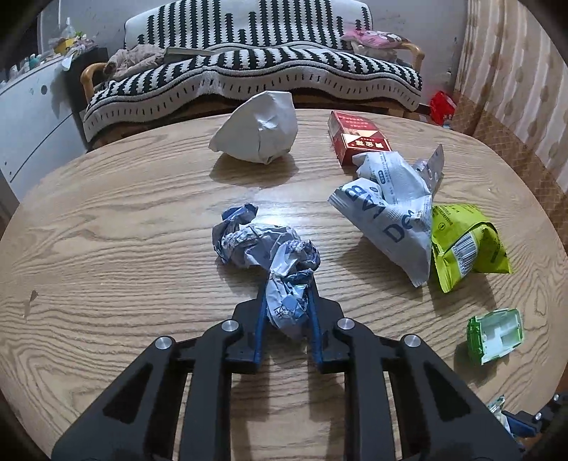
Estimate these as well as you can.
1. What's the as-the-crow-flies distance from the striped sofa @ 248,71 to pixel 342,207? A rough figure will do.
about 32 in
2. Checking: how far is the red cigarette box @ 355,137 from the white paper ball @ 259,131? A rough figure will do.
about 4 in
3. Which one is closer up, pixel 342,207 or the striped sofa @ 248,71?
pixel 342,207
